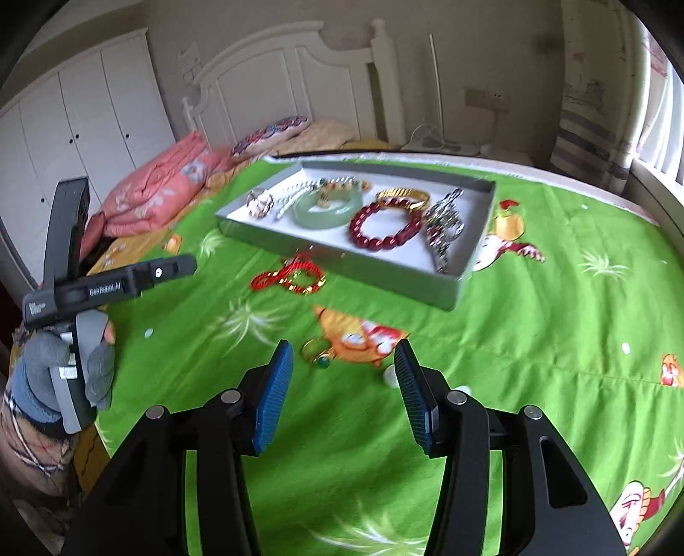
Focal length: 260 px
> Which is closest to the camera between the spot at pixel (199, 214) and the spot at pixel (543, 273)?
The spot at pixel (543, 273)
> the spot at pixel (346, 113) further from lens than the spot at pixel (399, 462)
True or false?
True
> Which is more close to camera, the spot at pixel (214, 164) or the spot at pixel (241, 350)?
The spot at pixel (241, 350)
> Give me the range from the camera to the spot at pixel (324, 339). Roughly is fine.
7 inches
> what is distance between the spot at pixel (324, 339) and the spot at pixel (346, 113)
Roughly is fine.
45 inches
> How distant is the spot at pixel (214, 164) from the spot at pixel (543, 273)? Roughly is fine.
54 inches
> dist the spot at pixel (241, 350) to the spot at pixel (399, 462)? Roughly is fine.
5 inches
